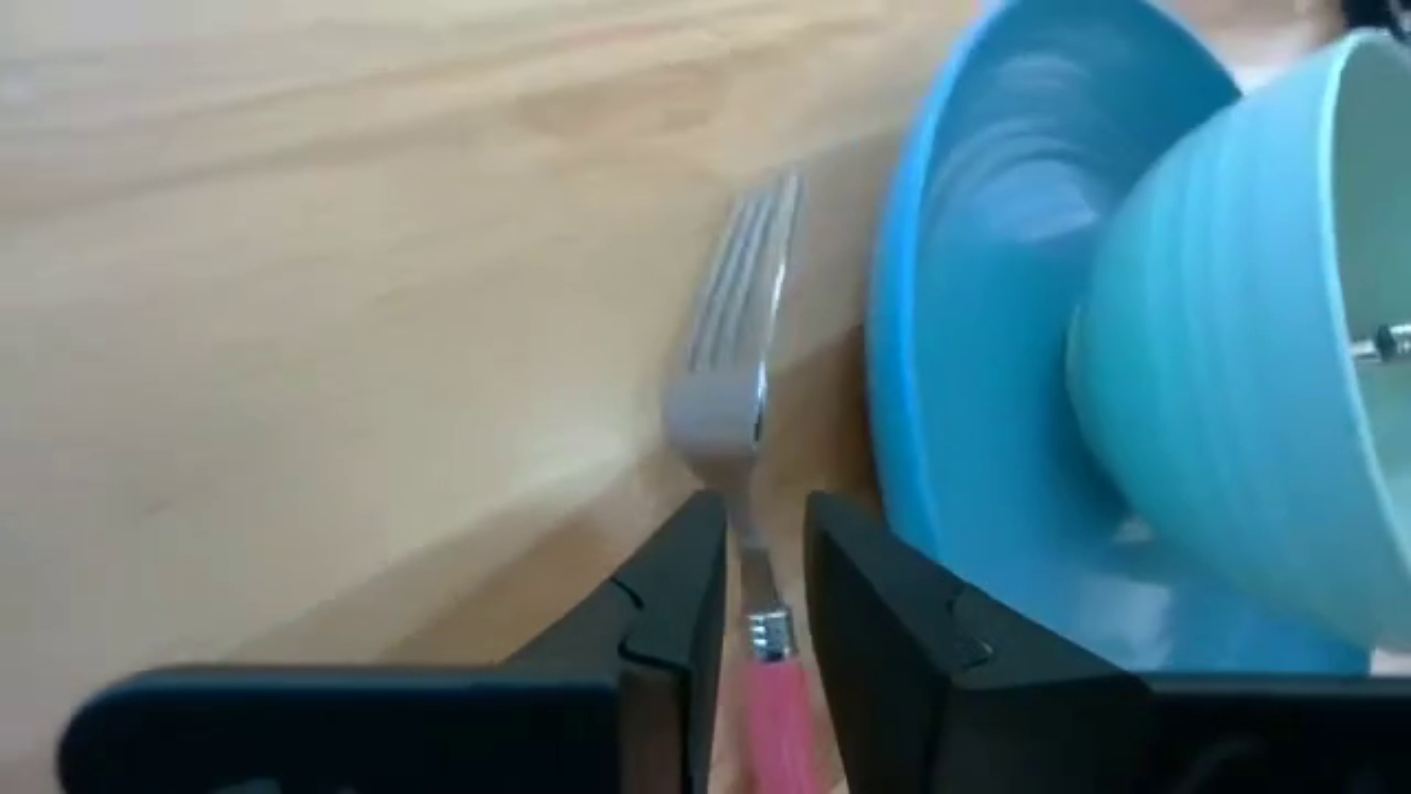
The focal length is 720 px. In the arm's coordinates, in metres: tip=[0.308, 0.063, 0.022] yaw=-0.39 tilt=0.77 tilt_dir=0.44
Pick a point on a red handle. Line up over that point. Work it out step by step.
Red handle: pixel (781, 717)
Where the gripper would land: (650, 531)
Error right in the picture: about 0.026 m
Error up in the picture: about -0.037 m
Picture right, in the arm's axes = (cos(yaw), sin(yaw)) = (cos(-0.39), sin(-0.39)) = (0.925, -0.380)
Picture up, in the arm's axes = (-sin(yaw), cos(yaw)) = (0.380, 0.925)
Move = error right * picture right + error up * picture up = 0.026 * (0.925, -0.380) + (-0.037) * (0.380, 0.925) = (0.010, -0.044) m
Goal = tip + move = (0.308, 0.063) + (0.010, -0.044) = (0.318, 0.019) m
Distance to move = sqrt(0.010^2 + (-0.044)^2) = 0.045 m
Lined up to begin with (within 0.02 m)? 0.045 >= 0.02, so no
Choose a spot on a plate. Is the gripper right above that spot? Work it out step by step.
Plate: pixel (1081, 84)
Where the gripper would land: (650, 531)
Error right in the picture: about 0.132 m
Error up in the picture: about 0.136 m
Picture right, in the arm's axes = (cos(yaw), sin(yaw)) = (cos(-0.39), sin(-0.39)) = (0.925, -0.380)
Picture up, in the arm's axes = (-sin(yaw), cos(yaw)) = (0.380, 0.925)
Move = error right * picture right + error up * picture up = 0.132 * (0.925, -0.380) + 0.136 * (0.380, 0.925) = (0.174, 0.076) m
Goal = tip + move = (0.308, 0.063) + (0.174, 0.076) = (0.482, 0.139) m
Distance to move = sqrt(0.174^2 + 0.076^2) = 0.190 m
Lined up (within 0.02 m)? 0.190 >= 0.02, so no
